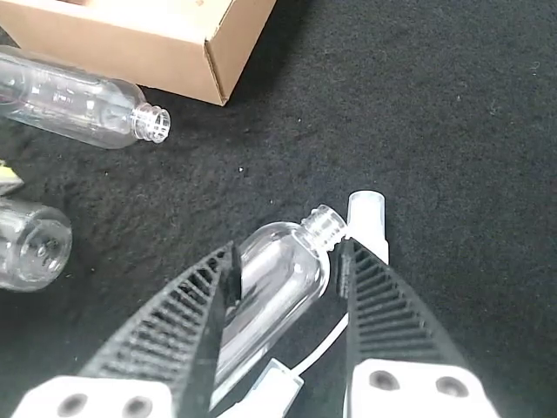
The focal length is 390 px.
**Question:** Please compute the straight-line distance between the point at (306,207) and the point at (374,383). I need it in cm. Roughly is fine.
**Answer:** About 13 cm.

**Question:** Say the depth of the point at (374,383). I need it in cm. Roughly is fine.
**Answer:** About 8 cm.

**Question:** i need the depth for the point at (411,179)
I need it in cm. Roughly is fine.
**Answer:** About 20 cm.

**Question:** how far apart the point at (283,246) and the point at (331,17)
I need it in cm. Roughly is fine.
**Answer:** About 16 cm.

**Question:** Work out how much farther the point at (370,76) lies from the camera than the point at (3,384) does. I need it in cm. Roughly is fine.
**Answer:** About 4 cm.

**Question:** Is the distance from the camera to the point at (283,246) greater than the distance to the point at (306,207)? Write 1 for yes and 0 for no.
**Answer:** 0

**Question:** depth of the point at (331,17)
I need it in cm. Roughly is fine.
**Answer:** About 24 cm.

